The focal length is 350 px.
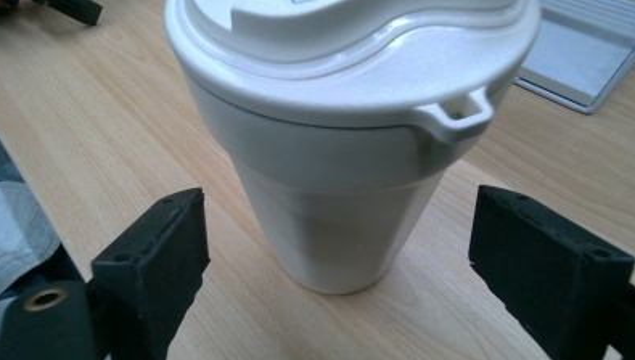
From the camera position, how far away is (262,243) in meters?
0.20

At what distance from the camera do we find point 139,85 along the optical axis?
11.29 inches

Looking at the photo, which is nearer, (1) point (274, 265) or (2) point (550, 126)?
(1) point (274, 265)

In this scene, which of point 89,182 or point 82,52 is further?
point 82,52

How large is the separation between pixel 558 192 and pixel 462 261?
0.08 metres

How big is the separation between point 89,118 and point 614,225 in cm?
36.4

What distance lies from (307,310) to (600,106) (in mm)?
256

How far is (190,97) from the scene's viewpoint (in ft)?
0.91

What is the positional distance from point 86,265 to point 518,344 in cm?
23.2

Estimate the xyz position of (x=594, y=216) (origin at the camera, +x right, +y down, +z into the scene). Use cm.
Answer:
(16.4, 2.1, 21.0)

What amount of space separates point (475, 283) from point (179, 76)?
0.27 metres

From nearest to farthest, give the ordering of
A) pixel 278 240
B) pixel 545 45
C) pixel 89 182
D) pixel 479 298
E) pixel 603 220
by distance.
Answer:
1. pixel 278 240
2. pixel 479 298
3. pixel 603 220
4. pixel 89 182
5. pixel 545 45

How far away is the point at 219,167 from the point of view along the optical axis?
0.771 ft

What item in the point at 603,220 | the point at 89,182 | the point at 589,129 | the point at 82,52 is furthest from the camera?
the point at 82,52

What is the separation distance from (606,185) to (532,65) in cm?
10.4

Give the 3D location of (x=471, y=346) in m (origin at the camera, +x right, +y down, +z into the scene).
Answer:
(0.074, 0.080, 0.169)

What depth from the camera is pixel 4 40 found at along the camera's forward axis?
332 mm

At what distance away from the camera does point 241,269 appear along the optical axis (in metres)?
0.19

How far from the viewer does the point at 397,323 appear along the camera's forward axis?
0.574 ft

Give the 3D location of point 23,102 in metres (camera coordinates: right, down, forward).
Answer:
(-0.243, -0.064, 0.280)

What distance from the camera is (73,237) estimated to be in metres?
0.21

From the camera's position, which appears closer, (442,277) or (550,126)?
(442,277)

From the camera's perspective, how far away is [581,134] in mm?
249
